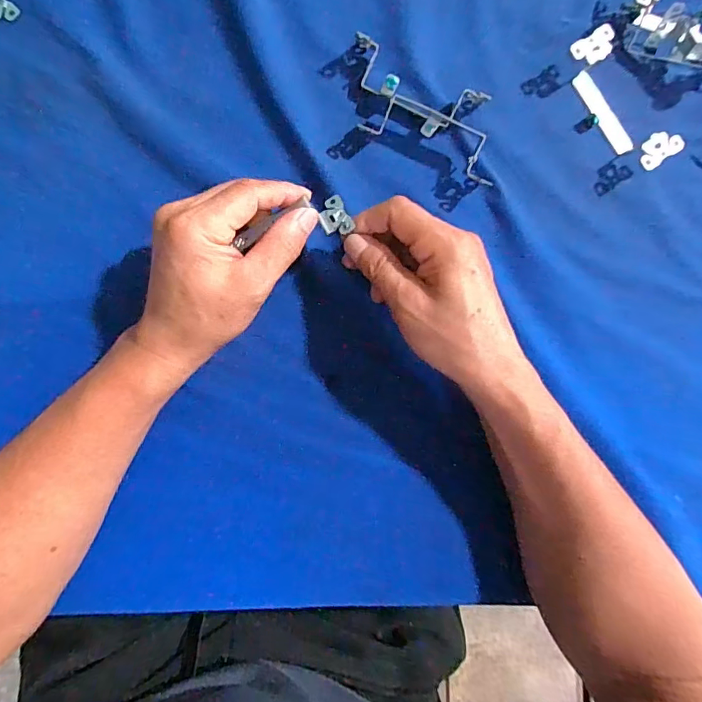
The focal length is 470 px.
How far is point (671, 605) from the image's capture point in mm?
307

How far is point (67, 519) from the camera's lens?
279mm

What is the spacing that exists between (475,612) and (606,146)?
913 mm

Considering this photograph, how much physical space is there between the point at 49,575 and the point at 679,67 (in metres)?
0.57

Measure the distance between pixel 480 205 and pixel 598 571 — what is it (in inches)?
9.98

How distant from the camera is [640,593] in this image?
30.9 centimetres

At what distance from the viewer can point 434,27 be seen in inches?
13.62

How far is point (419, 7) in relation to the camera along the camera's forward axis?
1.123 ft

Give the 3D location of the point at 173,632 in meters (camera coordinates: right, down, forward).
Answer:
(-0.150, 0.229, 0.405)

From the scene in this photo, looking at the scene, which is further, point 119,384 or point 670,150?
point 670,150

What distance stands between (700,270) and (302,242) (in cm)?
31.8

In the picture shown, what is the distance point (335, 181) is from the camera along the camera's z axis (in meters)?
0.34

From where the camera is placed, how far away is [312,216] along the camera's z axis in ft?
0.92

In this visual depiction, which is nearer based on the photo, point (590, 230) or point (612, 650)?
point (612, 650)

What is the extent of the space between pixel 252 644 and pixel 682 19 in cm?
58.8

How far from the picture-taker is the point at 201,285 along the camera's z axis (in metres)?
0.26

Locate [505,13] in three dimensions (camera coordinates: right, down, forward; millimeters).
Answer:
(119, -267, 355)

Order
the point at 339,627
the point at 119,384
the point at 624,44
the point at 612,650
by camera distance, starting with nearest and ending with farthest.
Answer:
1. the point at 119,384
2. the point at 612,650
3. the point at 624,44
4. the point at 339,627

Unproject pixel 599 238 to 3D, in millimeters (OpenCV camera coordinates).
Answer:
(190, -91, 373)

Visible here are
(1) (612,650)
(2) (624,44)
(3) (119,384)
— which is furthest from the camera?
(2) (624,44)

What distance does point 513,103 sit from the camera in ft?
1.17

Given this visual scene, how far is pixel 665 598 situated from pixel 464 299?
213 millimetres

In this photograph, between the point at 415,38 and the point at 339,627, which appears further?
the point at 339,627
